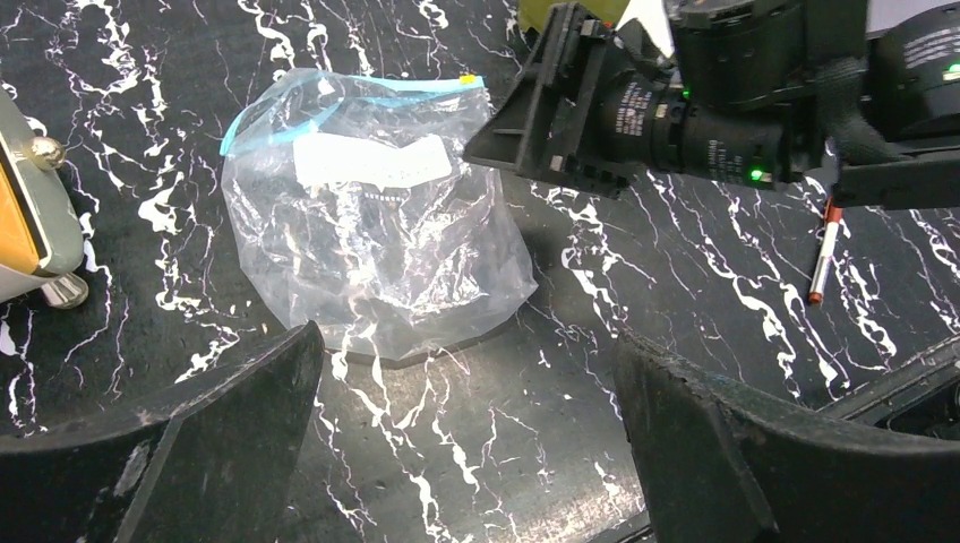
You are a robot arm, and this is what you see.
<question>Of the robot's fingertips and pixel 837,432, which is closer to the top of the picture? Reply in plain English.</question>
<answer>The robot's fingertips are nearer the top of the picture than pixel 837,432.</answer>
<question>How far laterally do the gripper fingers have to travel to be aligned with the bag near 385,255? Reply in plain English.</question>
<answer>For the bag near 385,255: 0.064 m left.</answer>
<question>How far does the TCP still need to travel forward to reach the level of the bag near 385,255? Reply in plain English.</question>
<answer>Looks like 0.169 m.</answer>
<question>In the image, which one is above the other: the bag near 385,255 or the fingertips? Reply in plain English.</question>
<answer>The bag near 385,255 appears above the fingertips in the image.</answer>
